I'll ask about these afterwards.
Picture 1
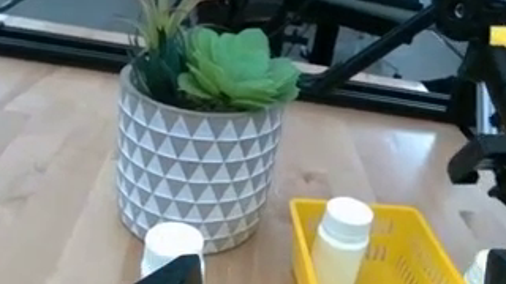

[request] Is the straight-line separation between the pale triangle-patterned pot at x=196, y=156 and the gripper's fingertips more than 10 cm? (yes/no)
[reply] yes
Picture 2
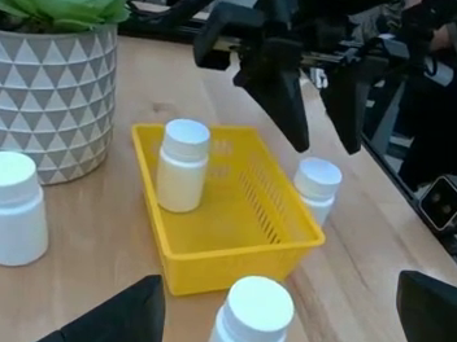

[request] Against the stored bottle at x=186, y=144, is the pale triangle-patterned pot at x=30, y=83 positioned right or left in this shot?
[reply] left
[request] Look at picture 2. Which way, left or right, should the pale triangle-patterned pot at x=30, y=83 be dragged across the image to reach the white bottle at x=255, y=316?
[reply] right
